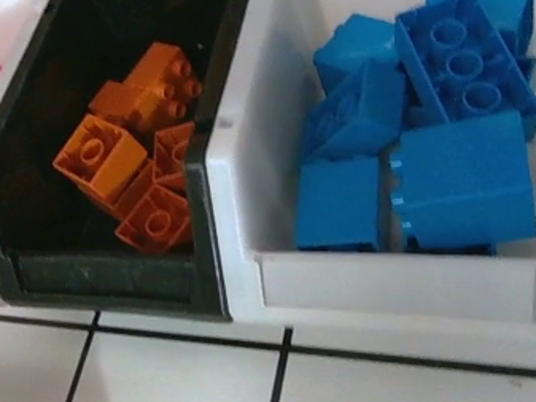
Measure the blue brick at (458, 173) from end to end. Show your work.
Physical size ≈ 4.2 cm
Opposite edges: (451, 125), (470, 246)
Size in the image = √((470 − 451)² + (246 − 125)²) = 122 px
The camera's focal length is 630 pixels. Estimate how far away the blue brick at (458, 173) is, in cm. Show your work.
Distance = focal length × physical size / size in the image = 630 × 4.2 / 122 = 21.7 cm
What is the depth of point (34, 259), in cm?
28.7
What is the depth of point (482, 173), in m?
0.200
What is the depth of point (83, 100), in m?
0.340
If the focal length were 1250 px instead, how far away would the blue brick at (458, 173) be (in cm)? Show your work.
Distance = focal length × physical size / size in the image = 1250 × 4.2 / 122 = 43.0 cm
